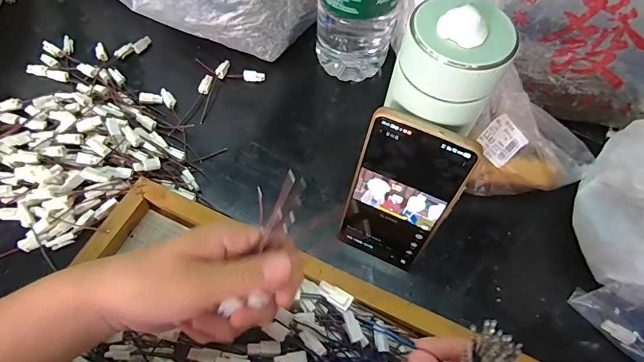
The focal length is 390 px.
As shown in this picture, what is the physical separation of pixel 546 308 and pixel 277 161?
0.311 meters

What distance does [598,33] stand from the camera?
404 millimetres

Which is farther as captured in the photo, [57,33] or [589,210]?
[57,33]

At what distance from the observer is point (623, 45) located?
40.7cm

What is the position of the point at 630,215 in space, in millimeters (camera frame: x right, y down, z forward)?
(294, 33, 373)

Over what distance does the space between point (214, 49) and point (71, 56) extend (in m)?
0.182

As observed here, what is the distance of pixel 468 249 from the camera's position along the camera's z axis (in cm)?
40.1

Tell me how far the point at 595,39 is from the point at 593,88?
60 mm

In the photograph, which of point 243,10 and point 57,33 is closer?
point 243,10

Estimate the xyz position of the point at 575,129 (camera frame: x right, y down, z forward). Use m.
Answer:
(0.324, -0.066, 0.501)

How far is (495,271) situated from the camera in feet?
1.282

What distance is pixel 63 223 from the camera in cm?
39.0

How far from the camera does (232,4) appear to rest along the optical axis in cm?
45.6

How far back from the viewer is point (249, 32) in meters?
0.480

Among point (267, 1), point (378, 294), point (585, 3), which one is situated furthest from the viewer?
point (267, 1)

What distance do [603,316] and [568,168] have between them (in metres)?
0.148

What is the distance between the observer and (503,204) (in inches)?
16.81

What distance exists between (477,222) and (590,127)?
0.214 metres

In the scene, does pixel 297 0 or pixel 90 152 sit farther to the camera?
pixel 297 0

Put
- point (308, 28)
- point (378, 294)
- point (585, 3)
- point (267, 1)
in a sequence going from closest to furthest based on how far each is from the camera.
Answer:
point (378, 294), point (585, 3), point (267, 1), point (308, 28)

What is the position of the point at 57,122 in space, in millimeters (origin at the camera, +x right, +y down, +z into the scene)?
(-300, -66, 444)

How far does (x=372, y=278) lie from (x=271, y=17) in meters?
0.323

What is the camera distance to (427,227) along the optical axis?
329mm
